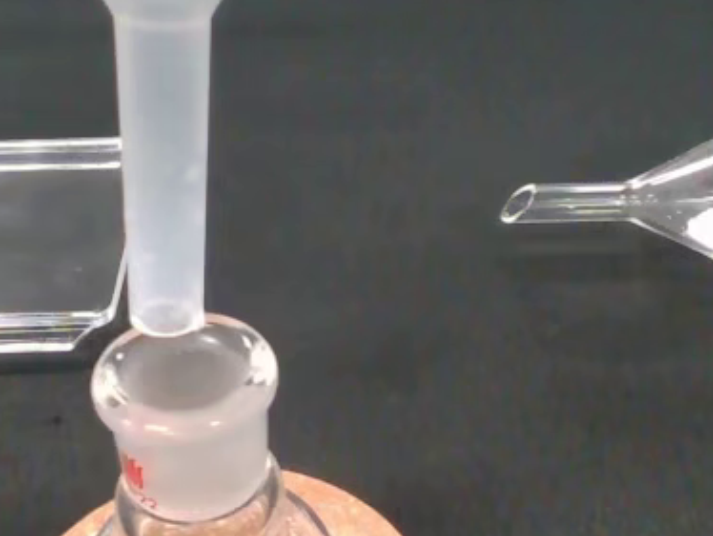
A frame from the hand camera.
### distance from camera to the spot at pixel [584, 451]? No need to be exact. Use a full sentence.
The camera is separated from the spot at pixel [584, 451] by 280 mm.

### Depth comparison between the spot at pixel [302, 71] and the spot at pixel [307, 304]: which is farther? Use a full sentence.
Of the two, the spot at pixel [302, 71] and the spot at pixel [307, 304], the farther is the spot at pixel [302, 71].

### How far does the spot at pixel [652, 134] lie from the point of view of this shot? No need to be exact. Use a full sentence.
Seen from the camera, the spot at pixel [652, 134] lies at a depth of 395 mm.

